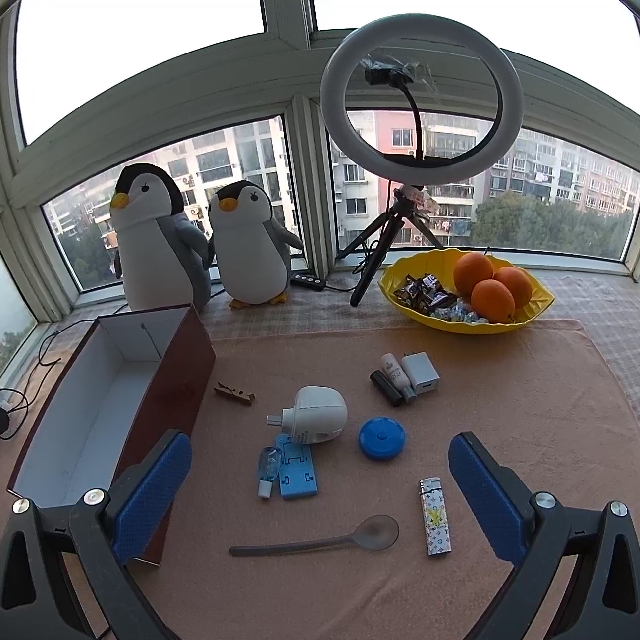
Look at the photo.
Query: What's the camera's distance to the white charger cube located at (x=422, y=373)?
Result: 35.6 cm
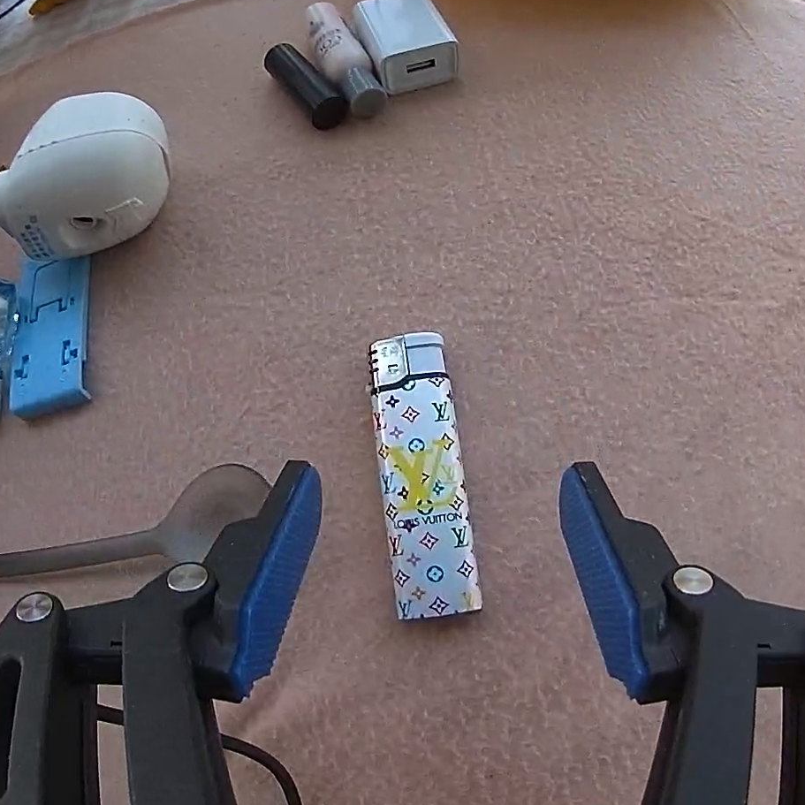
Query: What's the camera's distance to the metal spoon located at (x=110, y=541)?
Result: 14.3 cm
